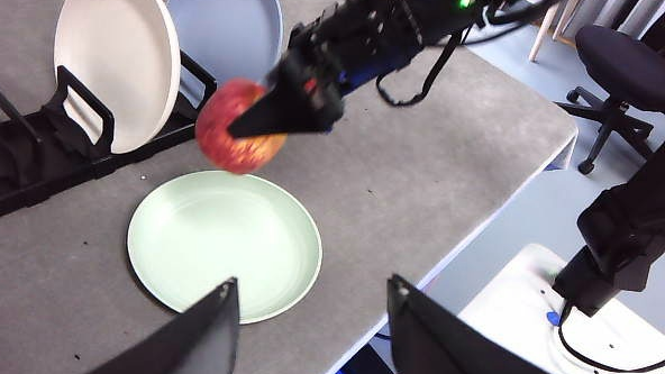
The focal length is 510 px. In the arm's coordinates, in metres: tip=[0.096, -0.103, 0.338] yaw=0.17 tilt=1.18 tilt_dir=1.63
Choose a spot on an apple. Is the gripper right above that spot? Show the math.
Apple: at (221, 137)
Spot straight below the gripper: below the image
Gap right in the image ~ -0.038 m
Gap up in the image ~ 0.271 m
Image right, in the arm's axes = (cos(yaw), sin(yaw)) = (cos(0.17), sin(0.17)) = (0.986, 0.169)
Image up, in the arm's axes = (-sin(yaw), cos(yaw)) = (-0.169, 0.986)
Move = gap right * image right + gap up * image up = -0.038 * (0.986, 0.169) + 0.271 * (-0.169, 0.986) = (-0.083, 0.261) m
Goal = tip + move = (0.096, -0.103) + (-0.083, 0.261) = (0.013, 0.158) m
Distance to move = sqrt((-0.083)**2 + 0.261**2) = 0.274 m
Lined up (within 0.02 m)? 0.274 >= 0.02, so no
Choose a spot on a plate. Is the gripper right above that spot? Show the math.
Plate: at (225, 242)
Spot straight below the gripper: below the image
Gap right in the image ~ -0.018 m
Gap up in the image ~ 0.286 m
Image right, in the arm's axes = (cos(yaw), sin(yaw)) = (cos(0.17), sin(0.17)) = (0.986, 0.169)
Image up, in the arm's axes = (-sin(yaw), cos(yaw)) = (-0.169, 0.986)
Move = gap right * image right + gap up * image up = -0.018 * (0.986, 0.169) + 0.286 * (-0.169, 0.986) = (-0.066, 0.279) m
Goal = tip + move = (0.096, -0.103) + (-0.066, 0.279) = (0.030, 0.176) m
Distance to move = sqrt((-0.066)**2 + 0.279**2) = 0.287 m
Lined up (within 0.02 m)? 0.287 >= 0.02, so no
